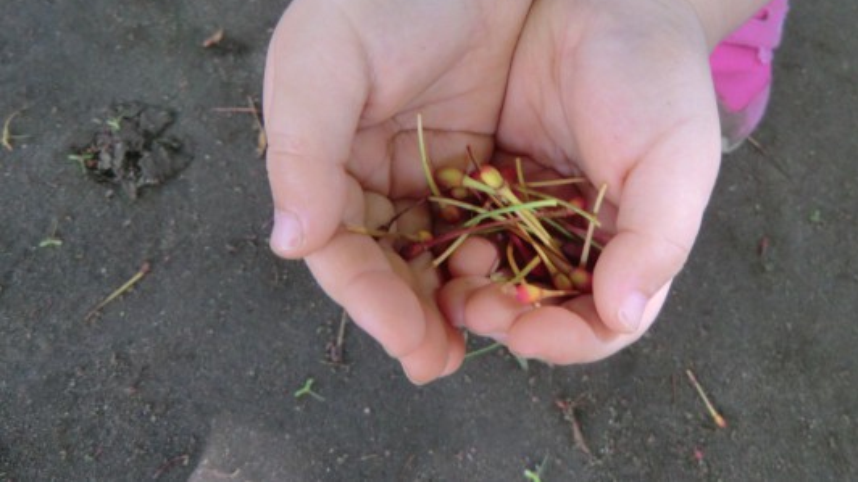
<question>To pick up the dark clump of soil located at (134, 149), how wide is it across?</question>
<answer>2.7 cm</answer>
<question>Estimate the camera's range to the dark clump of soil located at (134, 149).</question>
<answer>33.8 cm</answer>
